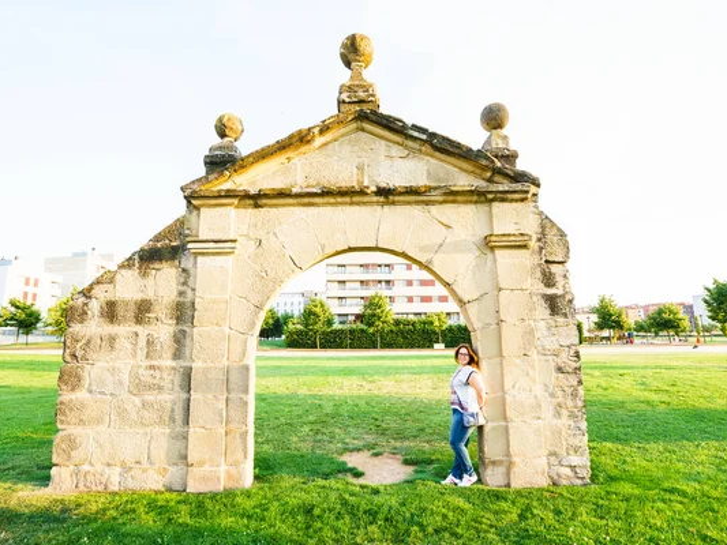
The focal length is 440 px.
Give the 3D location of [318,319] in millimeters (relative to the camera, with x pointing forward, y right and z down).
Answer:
(35746, -3676, 3832)

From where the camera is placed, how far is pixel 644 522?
136 inches

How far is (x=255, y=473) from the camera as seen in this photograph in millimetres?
4624

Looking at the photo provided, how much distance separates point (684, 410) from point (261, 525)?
7683 millimetres

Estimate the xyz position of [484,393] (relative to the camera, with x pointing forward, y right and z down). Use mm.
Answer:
(4358, 1209, 1200)

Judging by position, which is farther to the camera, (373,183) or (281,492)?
(373,183)

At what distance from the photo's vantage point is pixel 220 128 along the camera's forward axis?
5.15 m

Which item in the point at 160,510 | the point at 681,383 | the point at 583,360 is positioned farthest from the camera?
the point at 583,360

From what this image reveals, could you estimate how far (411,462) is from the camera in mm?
5127

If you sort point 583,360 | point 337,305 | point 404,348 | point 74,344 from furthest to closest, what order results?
point 337,305
point 404,348
point 583,360
point 74,344

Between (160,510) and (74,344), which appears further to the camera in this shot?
(74,344)

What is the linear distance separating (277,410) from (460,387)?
187 inches

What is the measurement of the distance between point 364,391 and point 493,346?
21.5ft

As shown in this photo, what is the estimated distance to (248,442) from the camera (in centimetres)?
430

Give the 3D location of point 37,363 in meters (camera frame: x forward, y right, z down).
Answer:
(17.61, -13.13, 3.65)

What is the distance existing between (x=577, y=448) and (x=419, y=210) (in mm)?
2847

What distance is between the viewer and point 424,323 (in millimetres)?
34165

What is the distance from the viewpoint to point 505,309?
4432 millimetres

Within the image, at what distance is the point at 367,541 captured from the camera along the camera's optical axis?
10.6 feet

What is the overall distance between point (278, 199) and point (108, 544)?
3264 millimetres

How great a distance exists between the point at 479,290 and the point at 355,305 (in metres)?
48.9

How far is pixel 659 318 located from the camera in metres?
43.4

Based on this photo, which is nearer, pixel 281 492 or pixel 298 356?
pixel 281 492
